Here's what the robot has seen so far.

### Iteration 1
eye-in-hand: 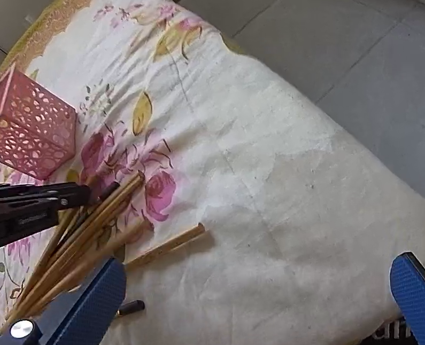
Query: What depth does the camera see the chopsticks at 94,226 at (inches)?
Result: 11.0 inches or so.
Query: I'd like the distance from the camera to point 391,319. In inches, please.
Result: Its depth is about 6.0 inches.
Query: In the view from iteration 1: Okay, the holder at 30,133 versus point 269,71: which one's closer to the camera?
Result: I'd say point 269,71.
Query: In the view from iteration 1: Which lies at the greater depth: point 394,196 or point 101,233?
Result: point 101,233

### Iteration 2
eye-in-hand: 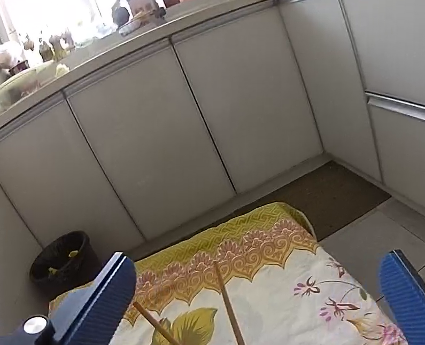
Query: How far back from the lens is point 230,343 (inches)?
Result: I'd estimate 18.1 inches.
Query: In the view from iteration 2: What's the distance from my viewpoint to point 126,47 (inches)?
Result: Estimated at 39.7 inches.
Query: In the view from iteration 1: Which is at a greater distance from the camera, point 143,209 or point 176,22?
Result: Looks like point 176,22.

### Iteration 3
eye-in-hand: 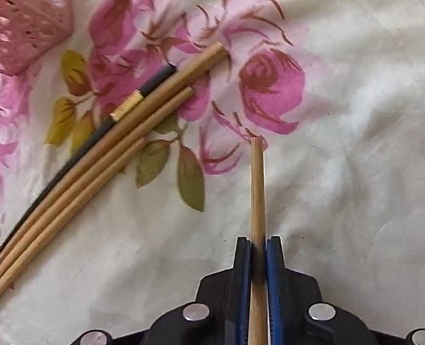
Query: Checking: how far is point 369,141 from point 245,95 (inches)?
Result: Roughly 2.3 inches.
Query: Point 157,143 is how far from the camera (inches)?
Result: 6.3 inches, roughly.
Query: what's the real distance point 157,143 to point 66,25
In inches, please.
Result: About 4.4 inches apart.

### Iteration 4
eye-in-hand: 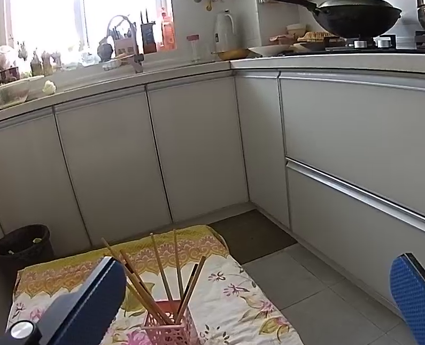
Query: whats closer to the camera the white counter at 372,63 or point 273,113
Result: The white counter at 372,63 is closer to the camera.
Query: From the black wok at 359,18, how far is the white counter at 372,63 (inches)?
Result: I'd say 15.3 inches.
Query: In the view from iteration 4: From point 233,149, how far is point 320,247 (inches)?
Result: Approximately 25.2 inches.
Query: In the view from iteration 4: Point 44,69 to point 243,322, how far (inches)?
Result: Close to 67.9 inches.
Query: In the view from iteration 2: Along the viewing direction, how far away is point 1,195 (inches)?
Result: The camera is 41.5 inches from point 1,195.
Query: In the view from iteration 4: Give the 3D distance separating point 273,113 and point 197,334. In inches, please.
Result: It's about 33.9 inches.
